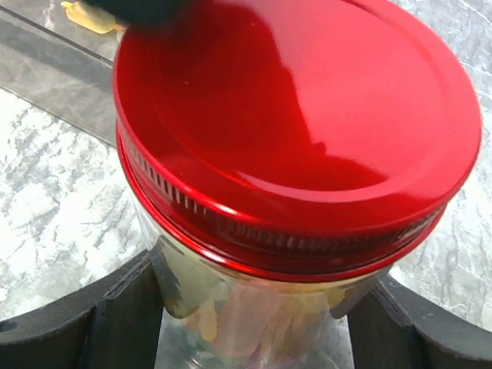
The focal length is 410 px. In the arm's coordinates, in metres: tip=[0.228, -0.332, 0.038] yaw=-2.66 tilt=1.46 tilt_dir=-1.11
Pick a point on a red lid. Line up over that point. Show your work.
Red lid: pixel (300, 122)
Spot straight below the gripper: (260, 258)
Gap right in the picture: about -0.003 m
Gap up in the picture: about -0.020 m, ignoring height (the point only appears above the landing spot because of the viewpoint)
Picture right, in the arm's axes = (cos(yaw), sin(yaw)) = (cos(-2.66), sin(-2.66)) = (-0.886, -0.463)
Picture up, in the arm's axes = (-sin(yaw), cos(yaw)) = (0.463, -0.886)
Move = gap right * picture right + gap up * picture up = -0.003 * (-0.886, -0.463) + (-0.020) * (0.463, -0.886) = (-0.007, 0.019) m
New position = tip + move = (0.228, -0.332) + (-0.007, 0.019) = (0.221, -0.313) m
Distance to move = sqrt((-0.007)^2 + 0.019^2) = 0.02025 m
Lined up before the move (within 0.02 m)? 0.02025 >= 0.02, so no
